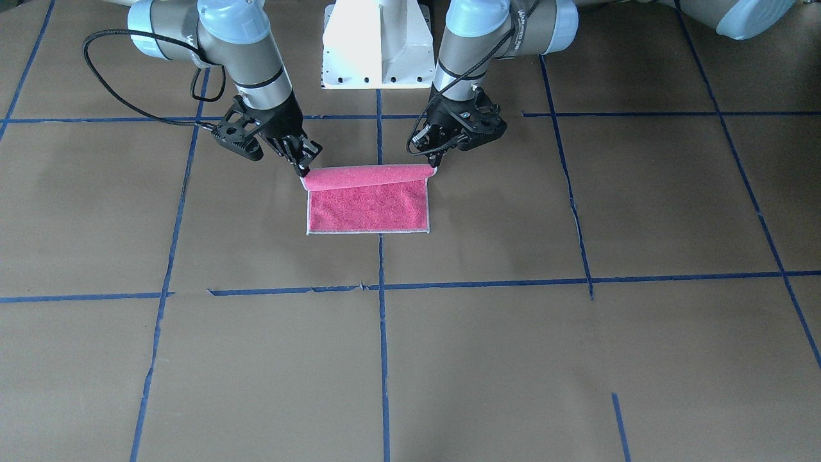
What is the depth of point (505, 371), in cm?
78.0
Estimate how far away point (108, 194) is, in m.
0.88
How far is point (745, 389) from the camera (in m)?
0.79
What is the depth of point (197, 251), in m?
0.85
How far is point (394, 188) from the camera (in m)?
0.92
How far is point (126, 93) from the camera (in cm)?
98.4
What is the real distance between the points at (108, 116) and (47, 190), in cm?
19.8
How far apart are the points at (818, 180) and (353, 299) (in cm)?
104.5
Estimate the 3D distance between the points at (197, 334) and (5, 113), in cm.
68.7
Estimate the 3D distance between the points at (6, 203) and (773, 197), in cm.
158.5
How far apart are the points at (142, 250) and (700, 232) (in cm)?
111.3
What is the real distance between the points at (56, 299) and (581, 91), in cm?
117.1
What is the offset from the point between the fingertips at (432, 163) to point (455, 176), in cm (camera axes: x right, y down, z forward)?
5.2, 1.3, 9.0
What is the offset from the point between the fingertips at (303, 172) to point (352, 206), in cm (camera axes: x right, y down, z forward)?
8.2, 6.1, 6.7
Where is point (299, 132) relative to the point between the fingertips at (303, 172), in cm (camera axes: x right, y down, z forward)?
2.3, -4.7, -11.7
